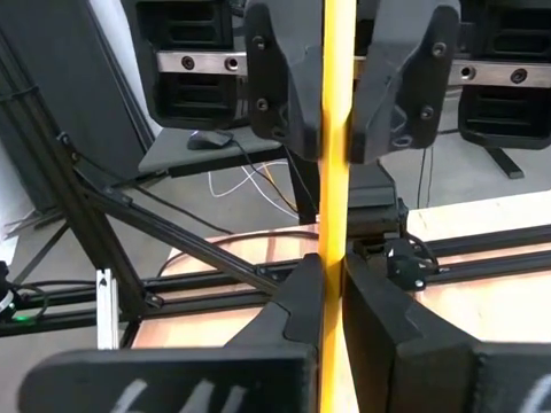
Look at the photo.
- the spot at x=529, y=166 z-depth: 2.18 m
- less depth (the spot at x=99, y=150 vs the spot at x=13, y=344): The spot at x=13, y=344
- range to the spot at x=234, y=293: 0.57 m
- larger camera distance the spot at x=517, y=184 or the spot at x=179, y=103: The spot at x=517, y=184
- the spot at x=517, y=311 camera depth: 0.45 m
